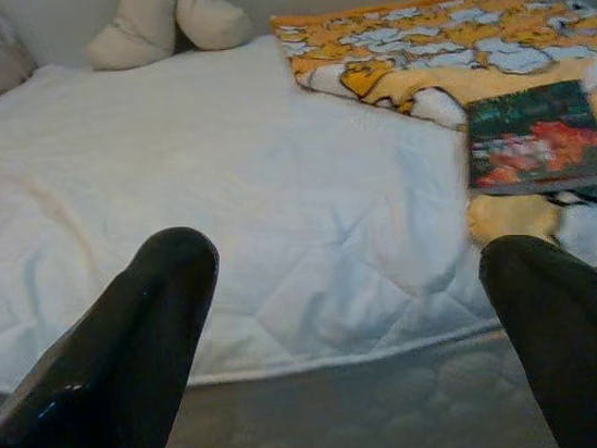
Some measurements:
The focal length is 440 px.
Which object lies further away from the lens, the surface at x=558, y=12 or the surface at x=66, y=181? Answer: The surface at x=558, y=12.
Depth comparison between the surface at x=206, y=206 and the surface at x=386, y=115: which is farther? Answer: The surface at x=386, y=115.
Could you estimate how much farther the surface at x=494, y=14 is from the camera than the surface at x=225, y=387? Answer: 0.681 m.
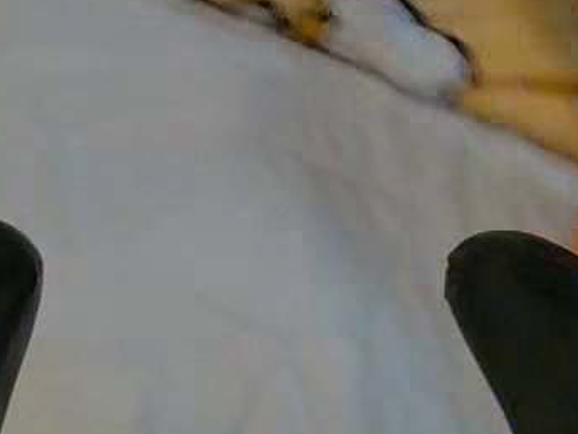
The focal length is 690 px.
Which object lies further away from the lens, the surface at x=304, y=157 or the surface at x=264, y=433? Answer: The surface at x=304, y=157.
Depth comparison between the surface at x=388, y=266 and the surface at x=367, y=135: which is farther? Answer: The surface at x=367, y=135.
